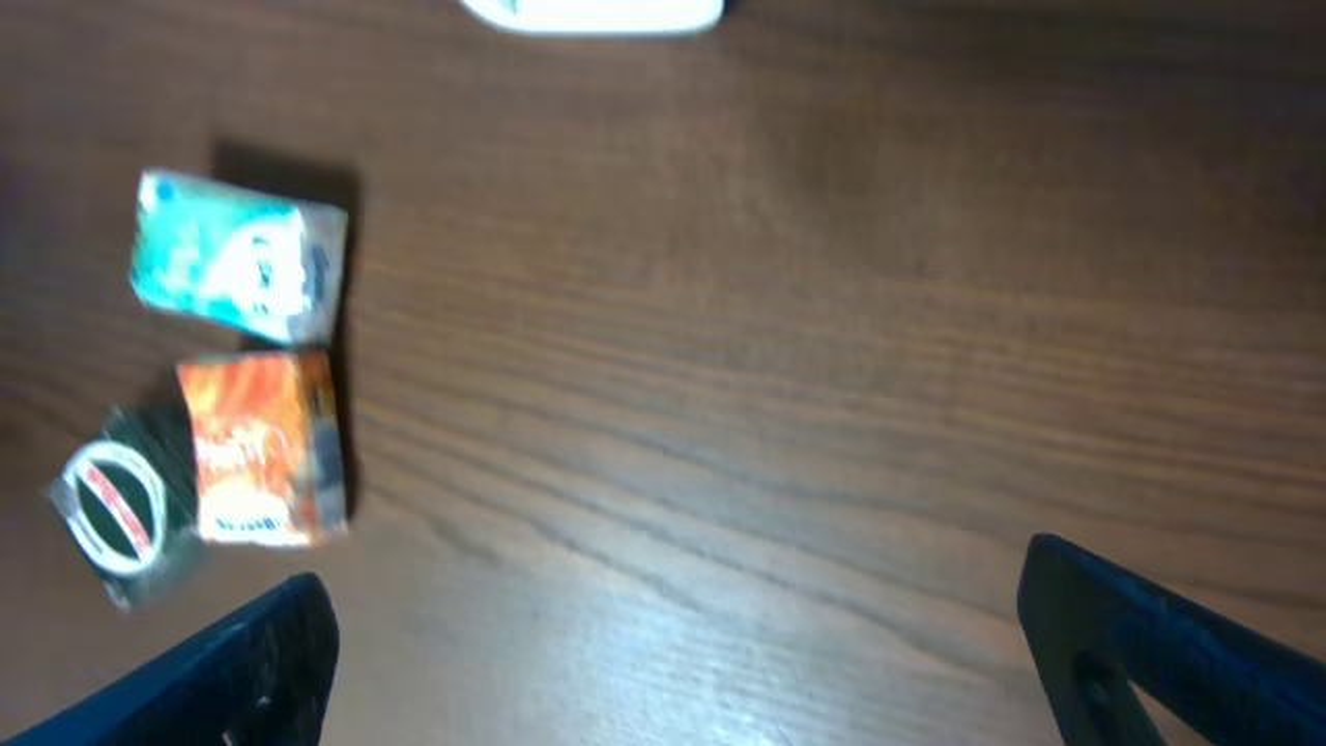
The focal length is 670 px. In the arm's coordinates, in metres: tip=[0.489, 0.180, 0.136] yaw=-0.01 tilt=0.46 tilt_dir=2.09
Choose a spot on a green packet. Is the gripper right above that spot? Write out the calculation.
Green packet: pixel (237, 249)
Spot straight below the gripper: (758, 459)
Offset right in the picture ≈ -0.182 m
Offset up in the picture ≈ 0.072 m
Picture right, in the arm's axes = (cos(yaw), sin(yaw)) = (cos(-0.01), sin(-0.01)) = (1.000, -0.010)
Picture up, in the arm's axes = (-sin(yaw), cos(yaw)) = (0.010, 1.000)
Move = offset right × picture right + offset up × picture up = -0.182 × (1.000, -0.010) + 0.072 × (0.010, 1.000) = (-0.181, 0.074) m
Target = tip + move = (0.489, 0.180) + (-0.181, 0.074) = (0.308, 0.254) m
Length of the move = √((-0.181)² + 0.074²) = 0.196 m
Lined up (within 0.02 m)? 0.196 ≥ 0.02, so no
